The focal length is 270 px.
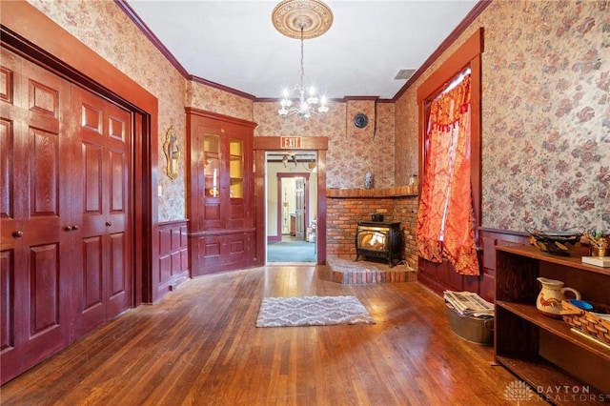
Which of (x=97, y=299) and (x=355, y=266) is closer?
(x=97, y=299)

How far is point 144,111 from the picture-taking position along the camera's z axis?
3006 mm

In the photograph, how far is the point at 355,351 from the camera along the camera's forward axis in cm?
208

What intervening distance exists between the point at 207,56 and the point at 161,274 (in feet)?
9.31

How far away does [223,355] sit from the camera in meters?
2.03

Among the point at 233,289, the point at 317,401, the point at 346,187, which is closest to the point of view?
the point at 317,401

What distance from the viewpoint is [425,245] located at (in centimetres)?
353

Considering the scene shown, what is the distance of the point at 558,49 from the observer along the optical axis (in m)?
1.86

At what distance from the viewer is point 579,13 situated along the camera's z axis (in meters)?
1.72

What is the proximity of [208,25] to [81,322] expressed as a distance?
3.09 metres

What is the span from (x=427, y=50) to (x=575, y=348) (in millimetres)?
3292

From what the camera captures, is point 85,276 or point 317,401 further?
point 85,276

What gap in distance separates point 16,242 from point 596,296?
358 cm

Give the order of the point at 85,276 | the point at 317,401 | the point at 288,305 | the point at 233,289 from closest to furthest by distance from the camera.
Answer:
1. the point at 317,401
2. the point at 85,276
3. the point at 288,305
4. the point at 233,289

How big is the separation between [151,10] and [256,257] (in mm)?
3667

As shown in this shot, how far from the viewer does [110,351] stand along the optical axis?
2.09 meters

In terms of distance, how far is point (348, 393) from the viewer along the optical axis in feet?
5.32

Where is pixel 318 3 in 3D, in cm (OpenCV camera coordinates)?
(13, -189, 260)

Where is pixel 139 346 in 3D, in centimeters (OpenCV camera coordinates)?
(-130, 113, 216)

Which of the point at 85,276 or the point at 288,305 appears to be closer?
the point at 85,276

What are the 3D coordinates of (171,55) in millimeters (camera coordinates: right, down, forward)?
(-1730, -1902, 3549)

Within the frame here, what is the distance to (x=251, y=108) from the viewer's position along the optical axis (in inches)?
194

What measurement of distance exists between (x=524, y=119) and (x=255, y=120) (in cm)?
394
